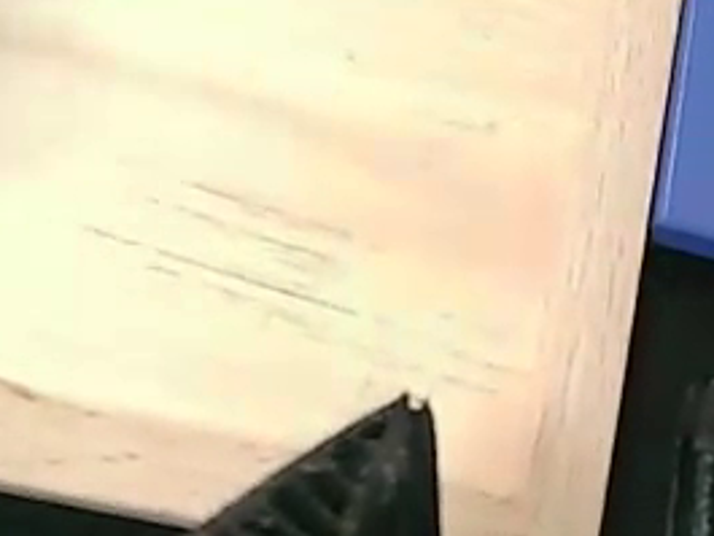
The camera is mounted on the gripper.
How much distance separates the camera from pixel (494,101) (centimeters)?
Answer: Approx. 17 centimeters.
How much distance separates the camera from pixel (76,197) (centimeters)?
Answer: Approx. 16 centimeters.
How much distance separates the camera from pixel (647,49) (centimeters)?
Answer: Approx. 17 centimeters.
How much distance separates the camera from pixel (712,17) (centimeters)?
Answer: Approx. 17 centimeters.
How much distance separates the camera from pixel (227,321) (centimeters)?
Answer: Approx. 16 centimeters.
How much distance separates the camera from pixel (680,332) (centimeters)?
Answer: Approx. 17 centimeters.
